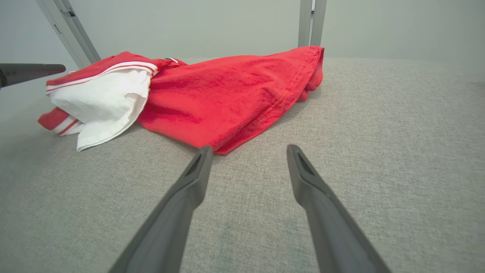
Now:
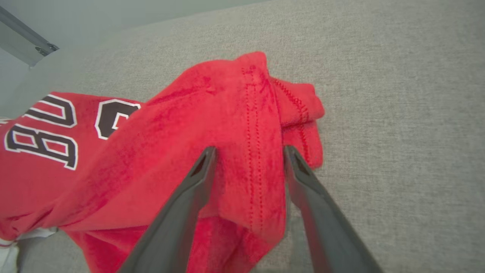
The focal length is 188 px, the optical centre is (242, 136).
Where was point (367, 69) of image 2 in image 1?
[330, 75]
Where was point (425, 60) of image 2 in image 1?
[360, 75]
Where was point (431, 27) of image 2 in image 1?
[366, 66]
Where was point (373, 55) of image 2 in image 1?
[334, 72]
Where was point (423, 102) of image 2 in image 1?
[356, 86]
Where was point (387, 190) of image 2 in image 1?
[335, 110]
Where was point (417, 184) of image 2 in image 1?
[350, 108]
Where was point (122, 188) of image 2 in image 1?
[195, 91]
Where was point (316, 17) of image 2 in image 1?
hidden
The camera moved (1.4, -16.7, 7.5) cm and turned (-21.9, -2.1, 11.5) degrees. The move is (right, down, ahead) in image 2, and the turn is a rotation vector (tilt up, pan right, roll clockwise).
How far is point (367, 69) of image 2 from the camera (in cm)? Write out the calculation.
Match in image 1: (330, 75)
Lens distortion: small
Without the rotation = (330, 75) rotated by (21.9, 2.1, -11.5) degrees = (337, -48)
Parallax in y = -48 - 69 = -117 px
Pixels from centre = -48 - 136 = -184 px
Depth = (focal length * move down - pixels from centre * move ahead) / parallax = (188 * (-16.7) - (-184) * 7.5) / (-117) = (-3139.6 - (-1380)) / (-117) = -1759.6 / (-117) = 15.0 cm
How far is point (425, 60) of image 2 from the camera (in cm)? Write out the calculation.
Match in image 1: (360, 75)
Lens distortion: too large to triangulate
Depth by eye: about 14.1 cm
